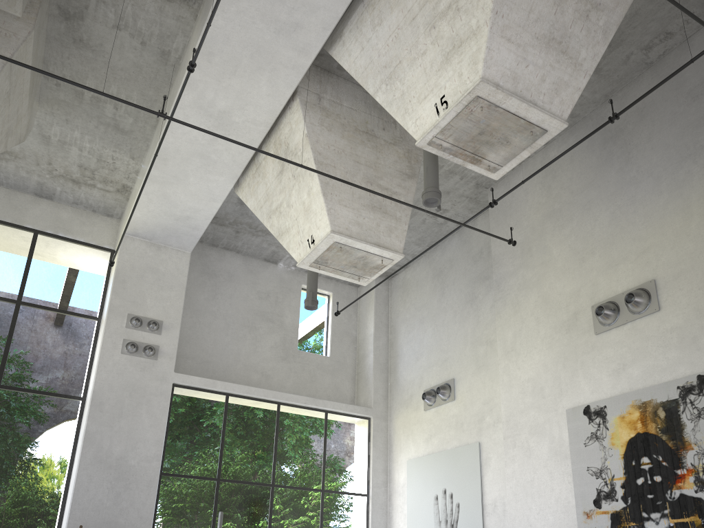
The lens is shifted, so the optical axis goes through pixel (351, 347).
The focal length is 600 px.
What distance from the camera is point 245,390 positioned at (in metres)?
12.5

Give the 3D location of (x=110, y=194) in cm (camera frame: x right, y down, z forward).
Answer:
(-490, -312, 1224)

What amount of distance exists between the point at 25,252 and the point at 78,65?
19.0 metres

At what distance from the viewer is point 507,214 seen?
11069 millimetres

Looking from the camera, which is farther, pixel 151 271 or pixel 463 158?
pixel 151 271

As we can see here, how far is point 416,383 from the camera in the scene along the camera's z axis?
43.8ft

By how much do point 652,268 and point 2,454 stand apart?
2383 cm

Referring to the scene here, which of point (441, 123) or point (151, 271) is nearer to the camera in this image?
point (441, 123)

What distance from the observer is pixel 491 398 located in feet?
36.4

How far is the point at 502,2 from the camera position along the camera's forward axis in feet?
18.6

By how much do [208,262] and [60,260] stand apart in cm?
1598

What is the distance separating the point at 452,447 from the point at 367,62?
725 cm

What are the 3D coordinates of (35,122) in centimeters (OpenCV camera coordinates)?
(-543, -386, 1035)

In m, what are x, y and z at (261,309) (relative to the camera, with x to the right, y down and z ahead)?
(-2.12, -0.92, 14.19)

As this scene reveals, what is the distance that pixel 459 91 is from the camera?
610cm

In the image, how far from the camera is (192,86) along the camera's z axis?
8.48 metres

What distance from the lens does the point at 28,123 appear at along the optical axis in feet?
29.5

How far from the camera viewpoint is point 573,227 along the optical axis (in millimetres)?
9556

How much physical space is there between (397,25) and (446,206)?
18.8 feet

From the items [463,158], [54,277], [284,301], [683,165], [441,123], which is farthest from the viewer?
[54,277]

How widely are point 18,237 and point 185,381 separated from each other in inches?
698

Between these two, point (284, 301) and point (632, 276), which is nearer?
point (632, 276)

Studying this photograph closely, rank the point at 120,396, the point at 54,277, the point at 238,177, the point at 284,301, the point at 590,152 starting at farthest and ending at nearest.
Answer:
the point at 54,277, the point at 284,301, the point at 120,396, the point at 238,177, the point at 590,152
